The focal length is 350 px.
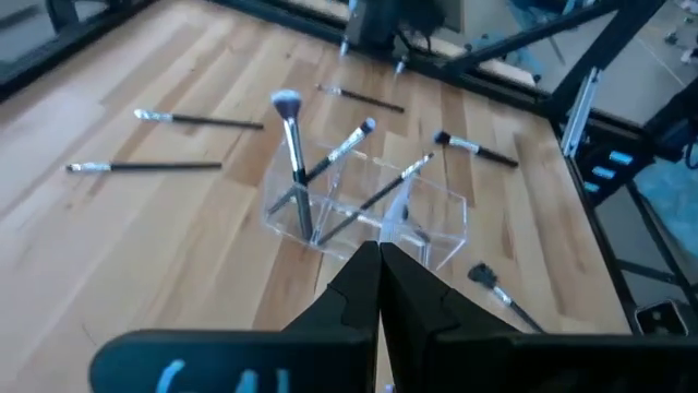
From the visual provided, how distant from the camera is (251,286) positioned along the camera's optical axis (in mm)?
312

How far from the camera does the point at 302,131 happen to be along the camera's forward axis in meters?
0.46

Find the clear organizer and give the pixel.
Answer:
(372, 212)

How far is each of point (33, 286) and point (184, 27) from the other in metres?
0.43

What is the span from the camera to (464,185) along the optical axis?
48.3 cm

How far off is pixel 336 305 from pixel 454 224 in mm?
386

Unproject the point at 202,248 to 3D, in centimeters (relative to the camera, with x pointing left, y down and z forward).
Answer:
(13.6, 4.4, 32.2)

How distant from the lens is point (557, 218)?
19.32 inches

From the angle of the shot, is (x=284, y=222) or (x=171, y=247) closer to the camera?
(x=171, y=247)

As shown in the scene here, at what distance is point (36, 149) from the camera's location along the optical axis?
340 millimetres

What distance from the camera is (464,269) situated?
38.8 centimetres

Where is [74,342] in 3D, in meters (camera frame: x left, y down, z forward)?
(0.198, 0.101, 0.250)

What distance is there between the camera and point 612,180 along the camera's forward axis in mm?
749

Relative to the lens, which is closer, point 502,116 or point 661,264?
point 502,116

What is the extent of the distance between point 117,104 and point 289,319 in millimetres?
321

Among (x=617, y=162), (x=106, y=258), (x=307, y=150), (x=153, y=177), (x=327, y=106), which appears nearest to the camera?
(x=106, y=258)

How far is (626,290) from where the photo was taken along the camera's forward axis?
430 mm

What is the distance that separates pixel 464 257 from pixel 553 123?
16.98 inches
